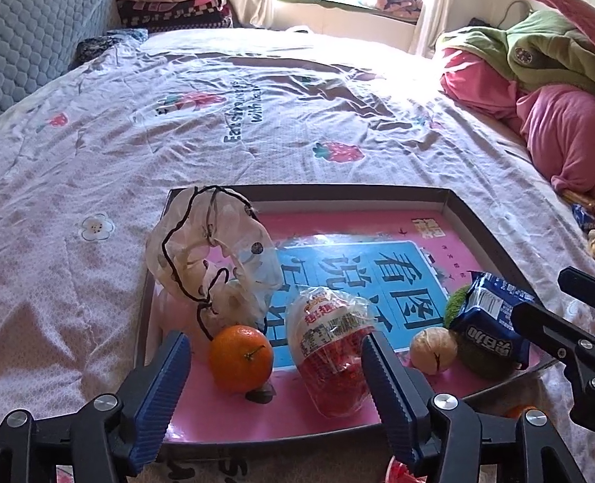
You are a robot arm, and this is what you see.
The spot at pixel (510, 374) is how far from the camera?
7.1 inches
For this image, is the camera closer to the spot at pixel (420, 3) or not, when compared with the bed at (83, 186)? Yes or no?
No
The spot at pixel (326, 300) and the shallow tray at (470, 217): which of them is farther from the lens?
The shallow tray at (470, 217)
Determine whether the spot at pixel (483, 64) is positioned at a distance of less than 20 inches from the camera. Yes or no?
No
quick q: the spot at pixel (437, 330) farther from cam than the spot at pixel (340, 374)? Yes or no?
Yes
How much distance lies between the shallow tray at (470, 217) and the bed at (83, 186), point to point?
16.6 inches
Would you say the spot at pixel (138, 277) lies more than 6 inches from where the camera is? Yes or no?
Yes
